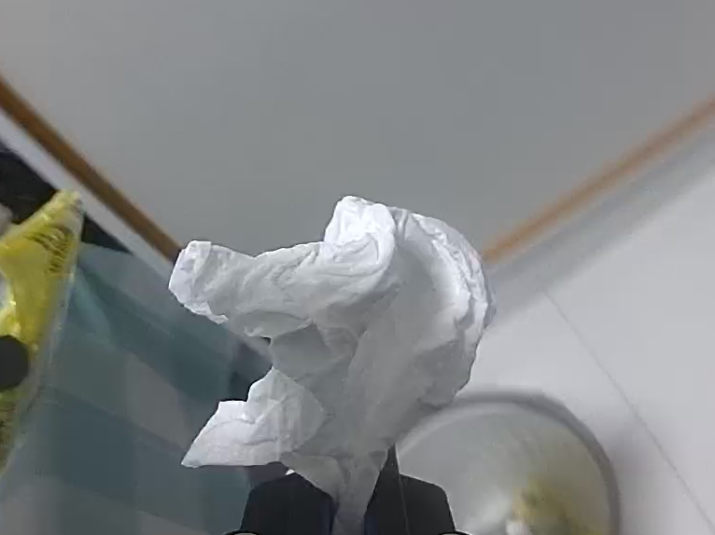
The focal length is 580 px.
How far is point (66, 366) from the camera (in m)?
0.370
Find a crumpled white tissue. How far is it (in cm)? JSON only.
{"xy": [353, 326], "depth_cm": 10.0}
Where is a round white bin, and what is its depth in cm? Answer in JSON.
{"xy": [600, 457], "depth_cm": 34.6}
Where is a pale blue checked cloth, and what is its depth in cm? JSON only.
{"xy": [109, 430], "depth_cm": 37.7}
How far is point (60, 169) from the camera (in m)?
0.376
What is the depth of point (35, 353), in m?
0.184
